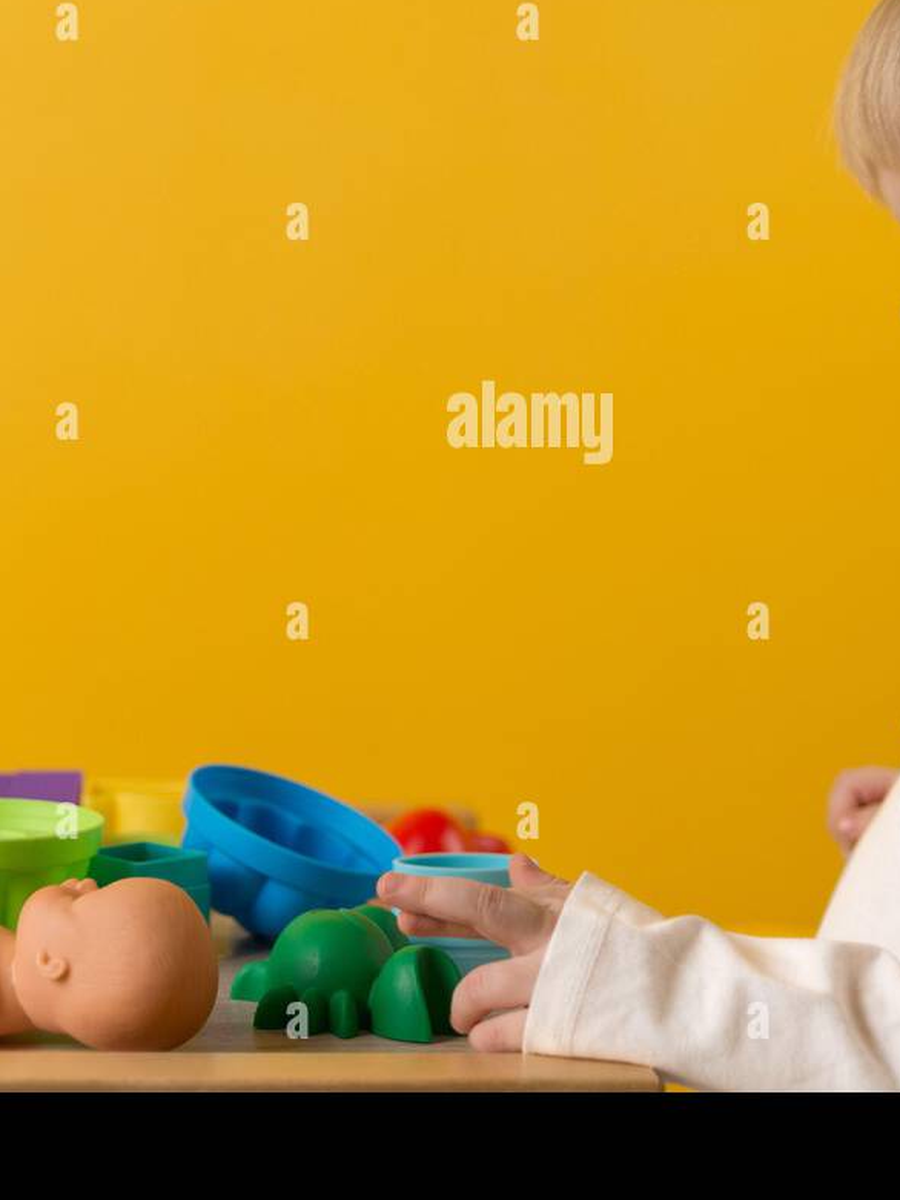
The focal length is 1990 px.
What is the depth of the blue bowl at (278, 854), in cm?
102.1
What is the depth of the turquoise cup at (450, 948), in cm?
93.5
